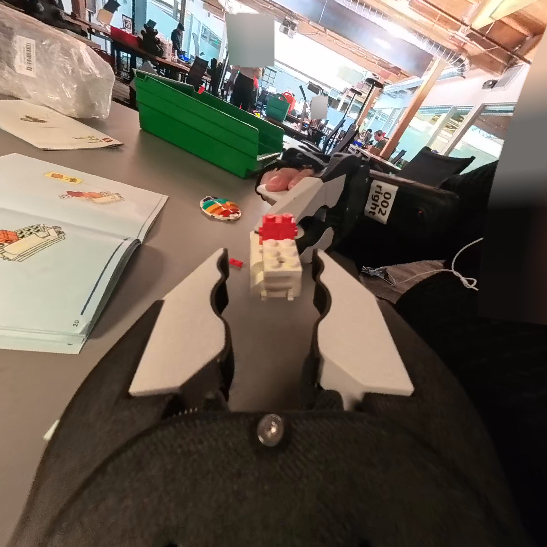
Prompt: Can you see whether the spot at pixel x=251, y=348 or the spot at pixel x=336, y=296 is farther from the camera?
Response: spot at pixel x=251, y=348

Prompt: The spot at pixel x=128, y=181 — depth (meters)?
Response: 0.323

Prompt: I want the one farther from the camera, the spot at pixel x=100, y=136 or the spot at pixel x=432, y=336.
Response: spot at pixel x=100, y=136

Prompt: I'm wondering how far the spot at pixel x=251, y=348 is from the spot at pixel x=474, y=360. (Unit: meters)
Response: 0.201

Prompt: Distance between the spot at pixel x=336, y=296 and the spot at pixel x=128, y=181 please
(Unit: meters)
Response: 0.353

Prompt: Along the viewing direction, how far away is the spot at pixel x=118, y=295 (meters)?
Response: 0.183

Prompt: Estimate the distance that separates the spot at pixel x=432, y=336 and the spot at pixel x=118, y=295. (Unit: meters)
Response: 0.308

Prompt: Say the depth of the spot at pixel x=474, y=360. (Unit: meters)
Response: 0.207

